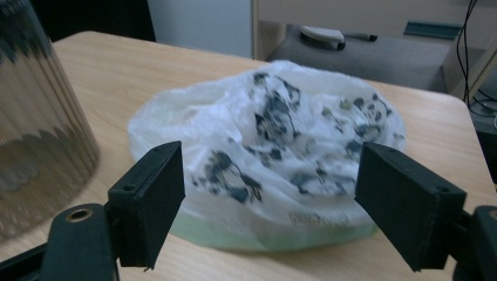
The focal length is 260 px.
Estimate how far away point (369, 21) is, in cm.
124.1
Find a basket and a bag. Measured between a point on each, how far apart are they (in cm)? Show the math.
Basket: pixel (35, 117), depth: about 20.6 cm
Bag: pixel (276, 141), depth: about 23.0 cm
Offset across the image: about 19.9 cm
Depth offset = 23.0 - 20.6 = 2.4 cm
Straight-line distance = sqrt(offset across the image^2 + depth offset^2) = sqrt(19.9^2 + 2.4^2) = 20.0 cm
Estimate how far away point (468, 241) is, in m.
0.062
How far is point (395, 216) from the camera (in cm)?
8.0
